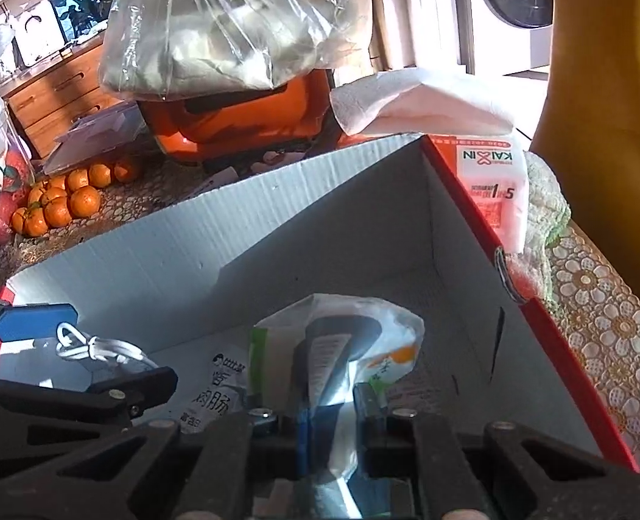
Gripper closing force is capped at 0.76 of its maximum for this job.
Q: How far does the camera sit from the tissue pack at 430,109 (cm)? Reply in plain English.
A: The depth is 27.2 cm.
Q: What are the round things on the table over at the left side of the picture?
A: Orange citrus fruits
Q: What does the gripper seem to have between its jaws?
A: A shiny plastic packet
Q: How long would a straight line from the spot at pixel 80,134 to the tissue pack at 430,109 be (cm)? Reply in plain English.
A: 46.4 cm or so.
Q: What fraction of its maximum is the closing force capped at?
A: 0.76 of maximum
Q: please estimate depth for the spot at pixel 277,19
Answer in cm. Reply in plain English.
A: Maybe 31.7 cm.
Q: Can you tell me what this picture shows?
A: A black gripper reaches into an open box with a red edge on a table covered by a floral cloth, with fruit, bags and other household items around it.
